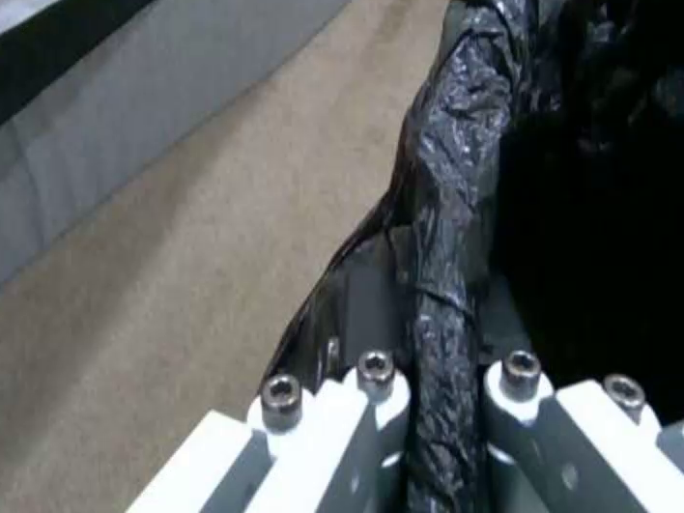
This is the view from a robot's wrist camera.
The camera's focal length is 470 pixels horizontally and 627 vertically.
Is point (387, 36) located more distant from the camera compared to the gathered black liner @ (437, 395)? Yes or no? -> yes
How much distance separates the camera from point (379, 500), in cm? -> Roughly 9.3 cm.
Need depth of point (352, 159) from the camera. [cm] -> It's 75.0 cm away.
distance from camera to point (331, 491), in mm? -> Roughly 74 mm.
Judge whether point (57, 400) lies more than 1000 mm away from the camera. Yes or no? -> no
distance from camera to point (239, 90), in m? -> I'd estimate 0.771 m.
